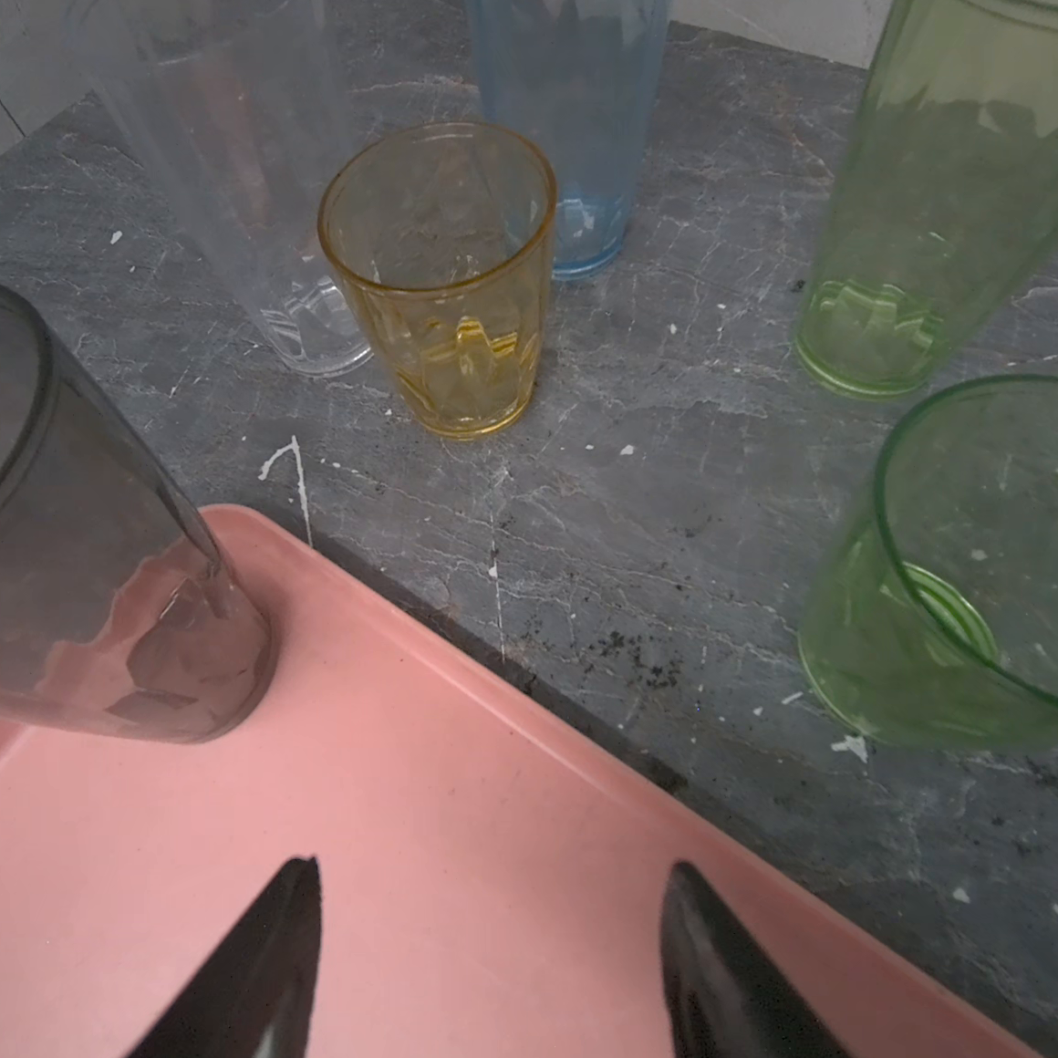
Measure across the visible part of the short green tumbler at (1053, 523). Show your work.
Real span ≈ 8.5 cm
Opposite edges: (1053, 378), (1053, 742)
Span in pixels = 742 − 378 = 364 px
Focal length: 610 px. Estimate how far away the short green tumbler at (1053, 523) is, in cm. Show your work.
Distance = focal length × real span ÷ span in pixels = 610 × 8.5 ÷ 364 = 14.2 cm
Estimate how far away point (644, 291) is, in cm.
30.5
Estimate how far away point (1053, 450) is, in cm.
16.4
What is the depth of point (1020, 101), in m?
0.16
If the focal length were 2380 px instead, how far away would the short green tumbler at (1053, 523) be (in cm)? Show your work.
Distance = focal length × real span ÷ span in pixels = 2380 × 8.5 ÷ 364 = 55.6 cm
